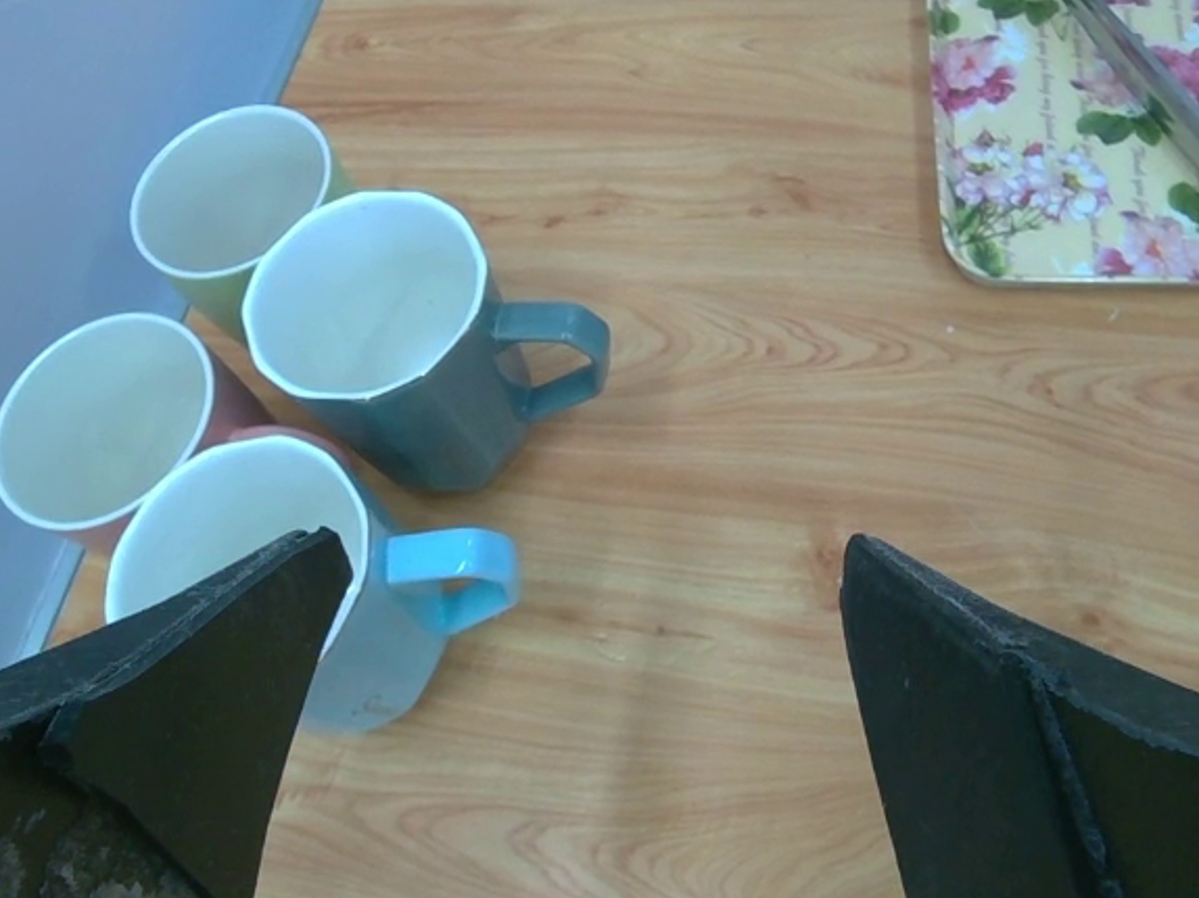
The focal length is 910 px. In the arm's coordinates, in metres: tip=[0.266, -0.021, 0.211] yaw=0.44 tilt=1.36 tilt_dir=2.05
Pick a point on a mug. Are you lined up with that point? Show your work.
Mug: at (385, 328)
Spot straight below the gripper: (681, 743)
Error right in the image ≈ -0.103 m
Error up in the image ≈ 0.147 m
Image right, in the arm's axes = (cos(yaw), sin(yaw)) = (cos(0.44), sin(0.44)) = (0.905, 0.426)
Image up, in the arm's axes = (-sin(yaw), cos(yaw)) = (-0.426, 0.905)
Move = error right × image right + error up × image up = -0.103 × (0.905, 0.426) + 0.147 × (-0.426, 0.905) = (-0.156, 0.089) m
New position = tip + move = (0.266, -0.021) + (-0.156, 0.089) = (0.110, 0.068) m
Length of the move = √((-0.156)² + 0.089²) = 0.180 m
Lined up (within 0.02 m)? 0.180 ≥ 0.02, so no
